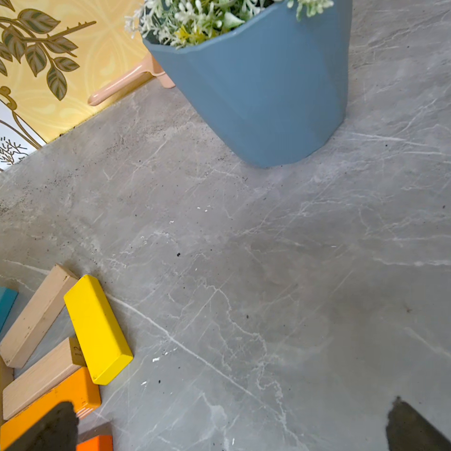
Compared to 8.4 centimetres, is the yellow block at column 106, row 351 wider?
no
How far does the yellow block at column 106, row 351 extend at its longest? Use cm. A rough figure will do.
9 centimetres
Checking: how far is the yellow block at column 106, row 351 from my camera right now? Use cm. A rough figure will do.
25 centimetres
